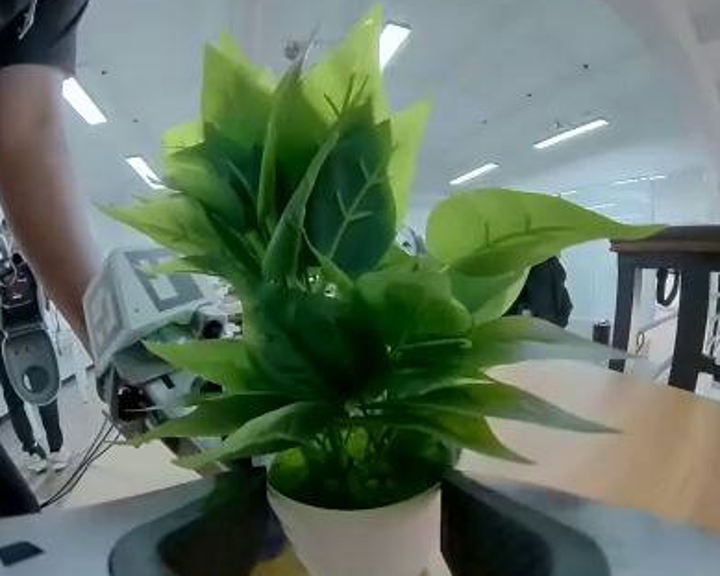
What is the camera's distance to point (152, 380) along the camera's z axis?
0.152 m

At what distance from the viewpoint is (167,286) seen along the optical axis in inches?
7.07

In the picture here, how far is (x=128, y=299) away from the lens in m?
0.144

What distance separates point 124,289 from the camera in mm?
145

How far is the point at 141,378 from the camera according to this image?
5.71 inches

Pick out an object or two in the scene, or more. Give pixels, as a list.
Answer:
- white pot (363, 543)

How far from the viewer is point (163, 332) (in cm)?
17.1

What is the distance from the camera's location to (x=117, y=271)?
147mm

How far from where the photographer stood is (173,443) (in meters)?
0.140

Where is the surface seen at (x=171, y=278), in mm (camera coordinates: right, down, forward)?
(-142, -11, 187)
